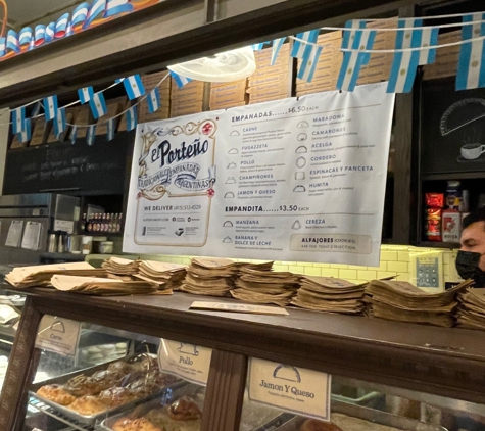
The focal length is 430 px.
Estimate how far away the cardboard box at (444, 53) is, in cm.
224.6
